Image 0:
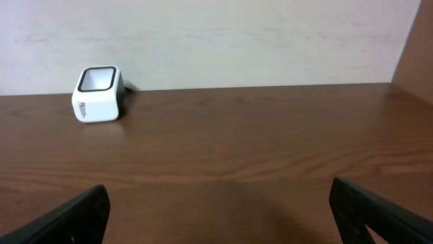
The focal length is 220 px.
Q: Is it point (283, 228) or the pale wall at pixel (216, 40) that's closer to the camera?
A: point (283, 228)
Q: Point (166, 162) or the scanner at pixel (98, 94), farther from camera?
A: the scanner at pixel (98, 94)
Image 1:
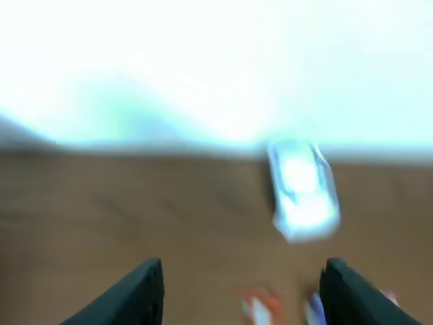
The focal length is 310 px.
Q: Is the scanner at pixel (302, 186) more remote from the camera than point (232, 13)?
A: yes
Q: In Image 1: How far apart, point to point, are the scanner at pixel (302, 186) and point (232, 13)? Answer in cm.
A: 26.7cm
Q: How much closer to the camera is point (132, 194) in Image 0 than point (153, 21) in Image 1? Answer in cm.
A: 6.1cm
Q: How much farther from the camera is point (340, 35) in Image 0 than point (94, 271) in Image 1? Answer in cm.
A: 11.6cm
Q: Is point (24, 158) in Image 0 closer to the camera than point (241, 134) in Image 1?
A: yes
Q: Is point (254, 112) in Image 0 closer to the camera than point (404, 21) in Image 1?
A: no
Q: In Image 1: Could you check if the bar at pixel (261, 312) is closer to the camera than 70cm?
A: yes
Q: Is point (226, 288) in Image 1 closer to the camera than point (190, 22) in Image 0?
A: yes
